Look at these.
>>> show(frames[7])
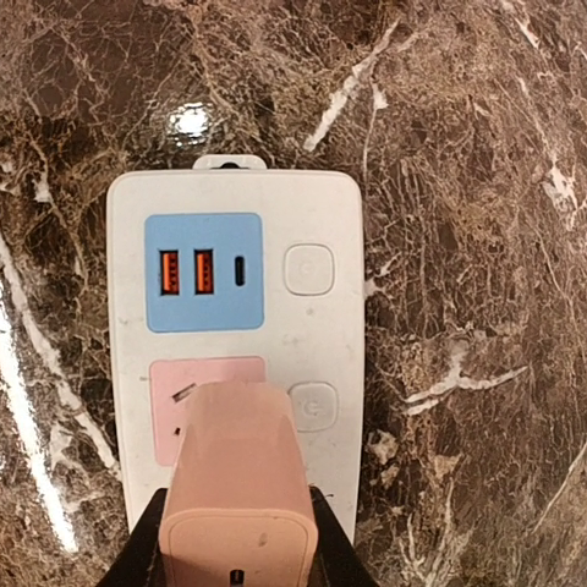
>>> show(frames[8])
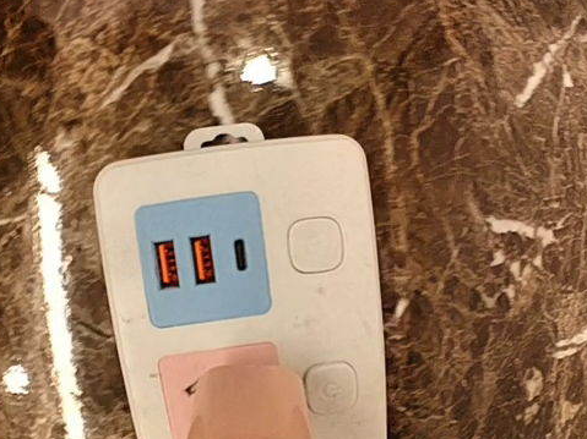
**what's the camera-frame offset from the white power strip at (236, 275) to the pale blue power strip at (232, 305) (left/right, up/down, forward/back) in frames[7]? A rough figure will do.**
left: 0 cm, down: 1 cm, forward: 0 cm

